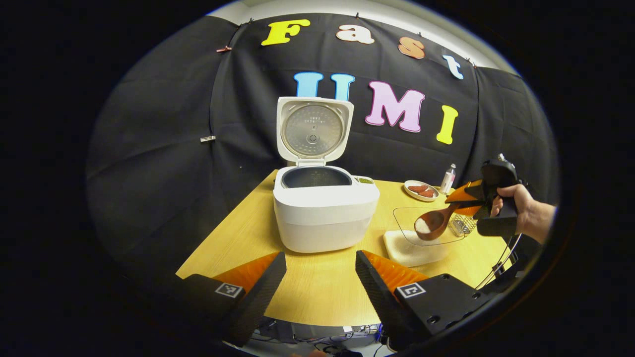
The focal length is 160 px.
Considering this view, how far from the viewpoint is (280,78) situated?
692 mm

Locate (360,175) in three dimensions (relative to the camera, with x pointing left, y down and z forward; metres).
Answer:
(-0.253, -0.047, 0.927)

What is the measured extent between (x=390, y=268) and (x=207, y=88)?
1.068 m

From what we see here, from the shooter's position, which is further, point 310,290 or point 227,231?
point 227,231

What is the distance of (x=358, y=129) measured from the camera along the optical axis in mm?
809

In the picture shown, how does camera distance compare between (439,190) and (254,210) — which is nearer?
(254,210)

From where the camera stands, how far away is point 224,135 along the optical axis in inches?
30.96

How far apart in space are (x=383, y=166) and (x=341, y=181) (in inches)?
19.76

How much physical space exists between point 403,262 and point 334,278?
176 mm

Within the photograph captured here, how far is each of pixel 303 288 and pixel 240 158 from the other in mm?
865

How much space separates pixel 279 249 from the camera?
370mm

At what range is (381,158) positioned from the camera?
2.845 ft

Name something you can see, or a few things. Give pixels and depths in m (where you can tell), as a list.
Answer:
- glass rice bowl (416, 245)
- wooden spoon (434, 223)
- white rice cooker (325, 208): 0.290 m

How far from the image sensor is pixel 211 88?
0.599 meters

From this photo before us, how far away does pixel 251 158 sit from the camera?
2.927 feet

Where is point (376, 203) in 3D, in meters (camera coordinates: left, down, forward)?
(-0.127, 0.053, 0.326)

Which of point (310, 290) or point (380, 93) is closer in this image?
point (310, 290)

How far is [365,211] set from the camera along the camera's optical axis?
1.044ft
